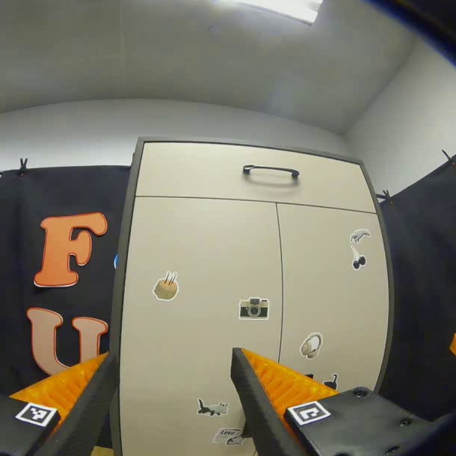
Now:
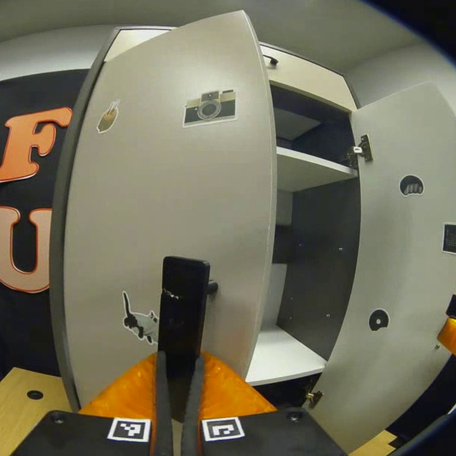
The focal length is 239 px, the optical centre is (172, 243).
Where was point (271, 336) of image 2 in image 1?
hidden
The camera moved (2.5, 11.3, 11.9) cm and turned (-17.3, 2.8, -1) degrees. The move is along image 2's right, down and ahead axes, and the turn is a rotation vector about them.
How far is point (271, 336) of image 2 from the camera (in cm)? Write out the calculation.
Same point in image 1: hidden, so can't triangulate
Depth ≈ 36.9 cm
